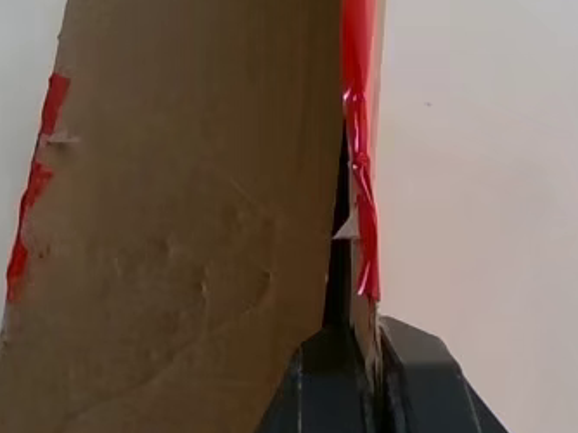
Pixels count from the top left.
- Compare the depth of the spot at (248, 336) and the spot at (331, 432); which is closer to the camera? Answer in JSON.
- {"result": "spot at (331, 432)"}
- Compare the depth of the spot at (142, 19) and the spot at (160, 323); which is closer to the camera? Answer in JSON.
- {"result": "spot at (160, 323)"}
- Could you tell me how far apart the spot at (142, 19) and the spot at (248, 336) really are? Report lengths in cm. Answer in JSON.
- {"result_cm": 6.4}
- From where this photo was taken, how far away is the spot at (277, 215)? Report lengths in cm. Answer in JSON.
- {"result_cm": 11.7}
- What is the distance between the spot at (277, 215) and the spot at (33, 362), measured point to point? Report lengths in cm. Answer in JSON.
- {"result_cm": 4.5}
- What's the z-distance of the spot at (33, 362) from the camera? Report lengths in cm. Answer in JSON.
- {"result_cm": 10.4}
